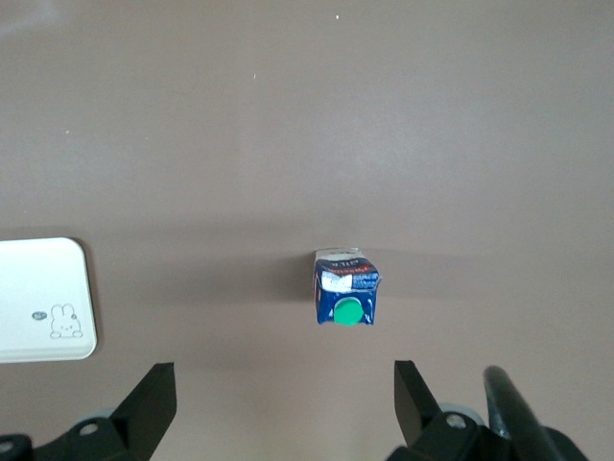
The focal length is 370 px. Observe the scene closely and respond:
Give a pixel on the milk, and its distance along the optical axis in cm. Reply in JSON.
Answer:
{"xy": [345, 286], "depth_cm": 42.7}

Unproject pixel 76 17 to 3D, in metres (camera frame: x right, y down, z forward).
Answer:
(-0.371, -0.340, 0.585)

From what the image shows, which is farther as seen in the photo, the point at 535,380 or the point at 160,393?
the point at 535,380

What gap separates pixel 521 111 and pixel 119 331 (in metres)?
0.774

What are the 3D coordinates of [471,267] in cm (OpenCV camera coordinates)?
(27.2, 5.9, 62.0)

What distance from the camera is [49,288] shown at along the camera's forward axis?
0.649 m

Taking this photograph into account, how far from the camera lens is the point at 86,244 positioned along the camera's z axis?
64.1 centimetres

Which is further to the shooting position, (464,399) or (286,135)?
(464,399)

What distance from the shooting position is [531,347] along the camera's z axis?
638mm

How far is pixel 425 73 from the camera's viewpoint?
0.576 metres

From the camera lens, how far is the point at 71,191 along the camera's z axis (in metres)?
0.627

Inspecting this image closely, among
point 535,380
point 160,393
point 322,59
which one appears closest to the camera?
point 160,393

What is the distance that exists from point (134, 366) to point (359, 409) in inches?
16.38

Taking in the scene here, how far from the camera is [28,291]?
2.136ft

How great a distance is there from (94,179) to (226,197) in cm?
22.8

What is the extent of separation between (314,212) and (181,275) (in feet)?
0.833

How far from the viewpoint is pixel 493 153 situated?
1.938 feet

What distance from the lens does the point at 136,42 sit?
58.7cm
